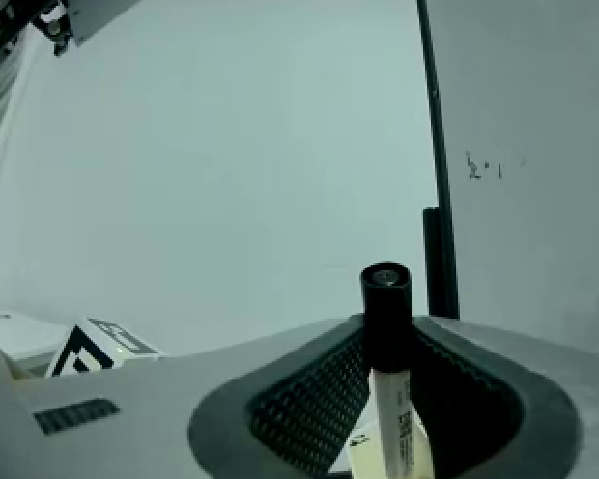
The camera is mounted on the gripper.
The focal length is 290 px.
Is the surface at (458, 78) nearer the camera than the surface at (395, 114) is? yes
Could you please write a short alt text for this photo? A gripper holds a marker with a black cap in front of a pale whiteboard-like surface.
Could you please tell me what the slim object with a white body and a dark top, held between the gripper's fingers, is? A marker
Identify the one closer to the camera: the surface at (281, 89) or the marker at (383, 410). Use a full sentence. In the depth comparison of the surface at (281, 89) and the marker at (383, 410), the closer one is the marker at (383, 410).
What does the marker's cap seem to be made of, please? Black plastic
